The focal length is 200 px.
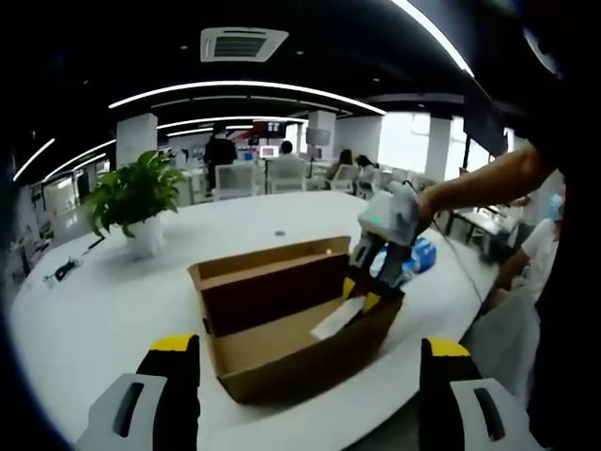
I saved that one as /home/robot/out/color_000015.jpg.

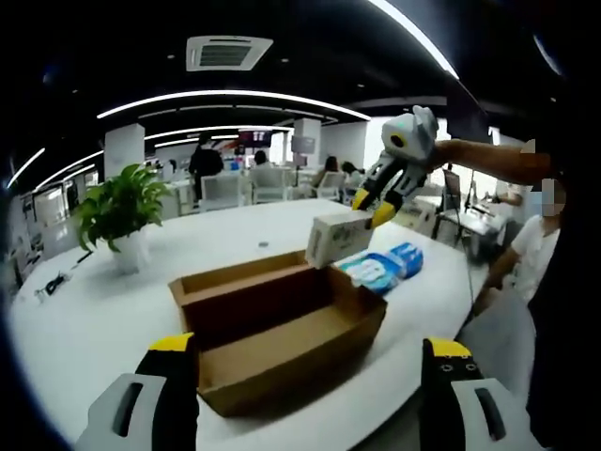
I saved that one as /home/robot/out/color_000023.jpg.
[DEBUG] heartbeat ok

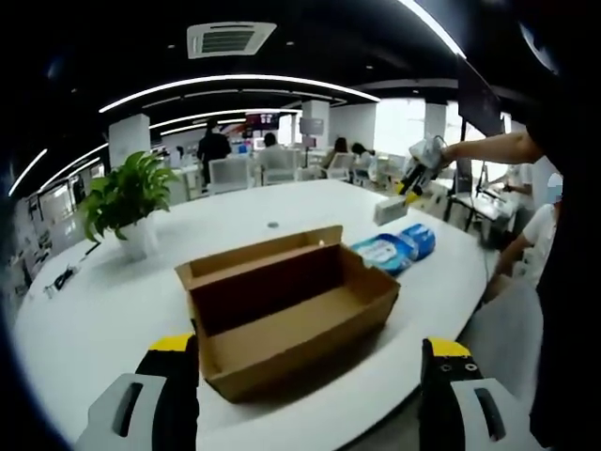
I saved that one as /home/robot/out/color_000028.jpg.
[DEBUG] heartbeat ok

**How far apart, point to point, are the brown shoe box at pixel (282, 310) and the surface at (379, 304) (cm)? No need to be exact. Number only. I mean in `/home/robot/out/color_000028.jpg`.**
18

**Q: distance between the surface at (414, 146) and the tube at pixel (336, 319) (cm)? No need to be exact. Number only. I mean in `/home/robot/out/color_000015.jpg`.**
516

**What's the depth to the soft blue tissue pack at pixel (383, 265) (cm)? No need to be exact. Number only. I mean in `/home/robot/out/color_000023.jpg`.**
50

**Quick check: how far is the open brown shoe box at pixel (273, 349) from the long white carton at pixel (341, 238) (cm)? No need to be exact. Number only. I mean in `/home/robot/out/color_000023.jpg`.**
21

